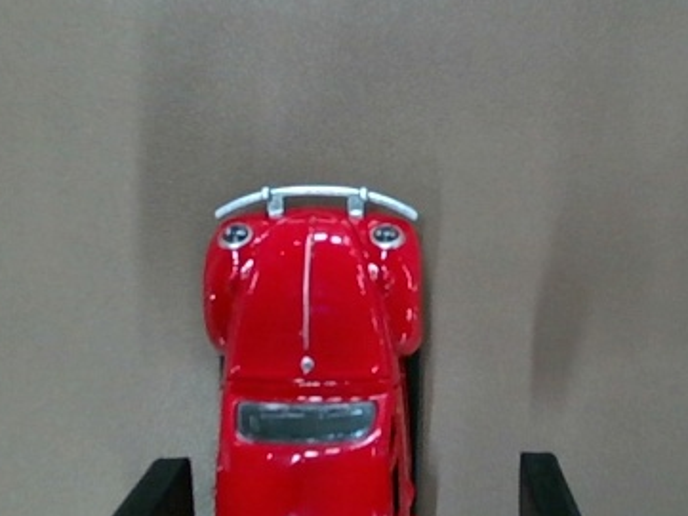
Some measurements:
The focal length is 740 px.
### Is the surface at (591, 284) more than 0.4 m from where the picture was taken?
No.

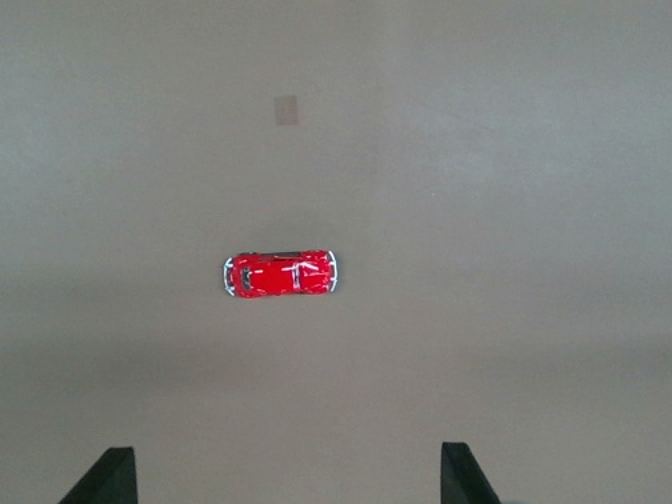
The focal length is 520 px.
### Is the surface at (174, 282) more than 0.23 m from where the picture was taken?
Yes.

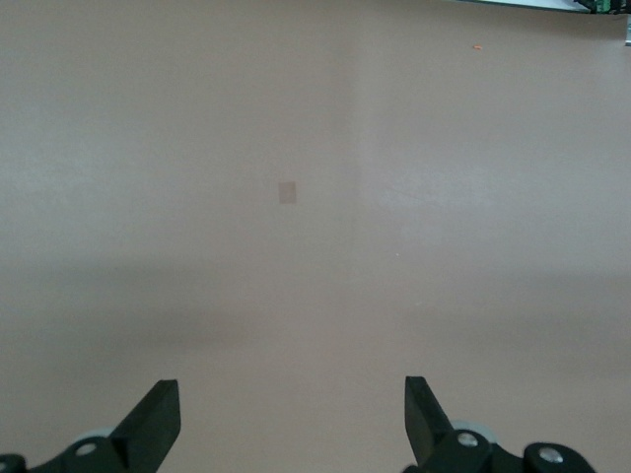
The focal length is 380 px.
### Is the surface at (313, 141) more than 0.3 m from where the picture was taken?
Yes.

